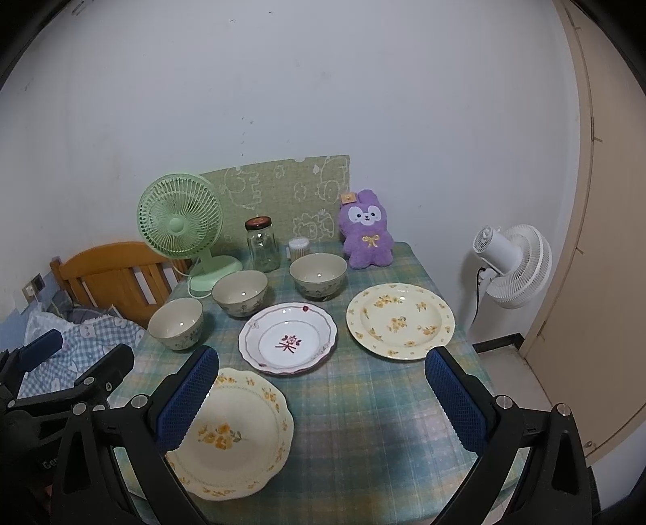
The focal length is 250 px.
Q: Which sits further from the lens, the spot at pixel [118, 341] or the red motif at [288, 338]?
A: spot at pixel [118, 341]
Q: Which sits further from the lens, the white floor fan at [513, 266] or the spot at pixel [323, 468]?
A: white floor fan at [513, 266]
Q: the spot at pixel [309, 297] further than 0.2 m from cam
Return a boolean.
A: true
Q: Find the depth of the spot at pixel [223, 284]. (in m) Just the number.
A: 0.528
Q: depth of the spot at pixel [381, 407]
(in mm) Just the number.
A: 324
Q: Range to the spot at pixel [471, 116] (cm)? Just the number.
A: 55.3
